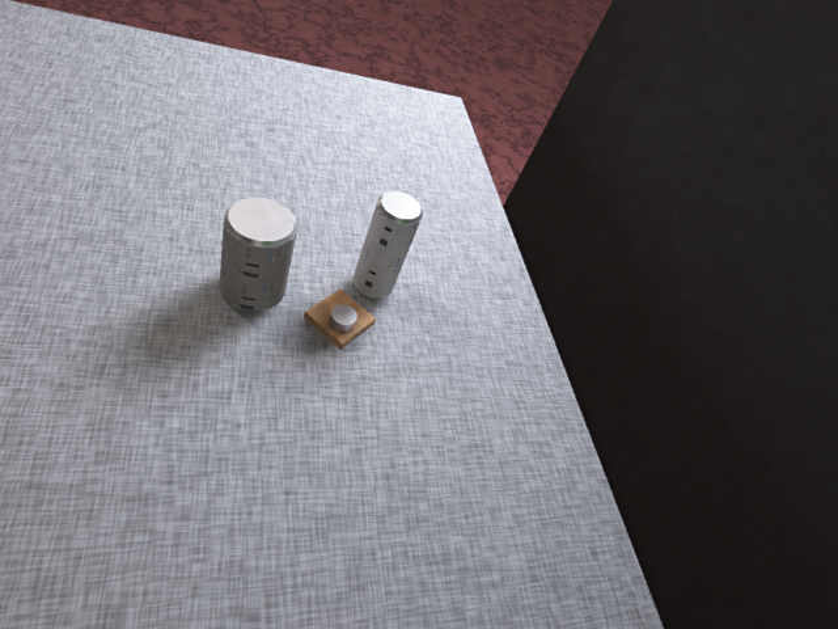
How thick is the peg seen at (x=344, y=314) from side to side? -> Around 3.0 cm.
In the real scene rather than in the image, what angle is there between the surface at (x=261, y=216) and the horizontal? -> Around 0 degrees.
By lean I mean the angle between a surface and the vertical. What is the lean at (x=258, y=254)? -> Around 0 degrees.
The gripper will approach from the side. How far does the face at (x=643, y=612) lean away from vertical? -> Around 90 degrees.
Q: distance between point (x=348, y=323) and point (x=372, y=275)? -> Around 7.3 cm.
